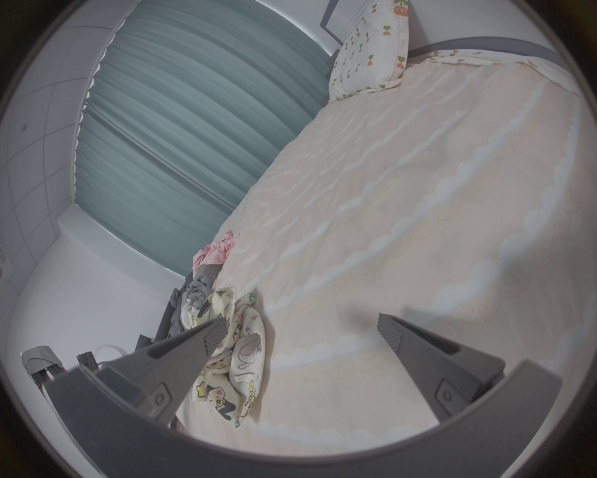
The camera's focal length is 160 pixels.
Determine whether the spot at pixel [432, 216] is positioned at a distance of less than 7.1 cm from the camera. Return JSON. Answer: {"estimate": false}
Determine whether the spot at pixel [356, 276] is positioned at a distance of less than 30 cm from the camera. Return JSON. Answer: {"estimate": true}
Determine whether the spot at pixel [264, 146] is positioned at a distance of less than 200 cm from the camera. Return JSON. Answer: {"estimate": true}
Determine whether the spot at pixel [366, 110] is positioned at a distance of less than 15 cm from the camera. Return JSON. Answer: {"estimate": false}
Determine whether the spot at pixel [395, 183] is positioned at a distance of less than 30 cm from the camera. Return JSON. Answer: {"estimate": true}
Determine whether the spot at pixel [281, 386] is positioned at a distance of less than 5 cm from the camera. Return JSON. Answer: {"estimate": false}
